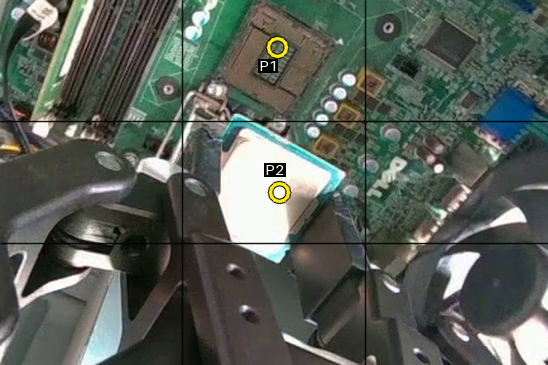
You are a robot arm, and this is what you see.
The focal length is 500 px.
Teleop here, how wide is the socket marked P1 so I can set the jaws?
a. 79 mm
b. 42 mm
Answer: b. 42 mm
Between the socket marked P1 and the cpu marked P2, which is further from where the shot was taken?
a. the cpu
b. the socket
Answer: b. the socket
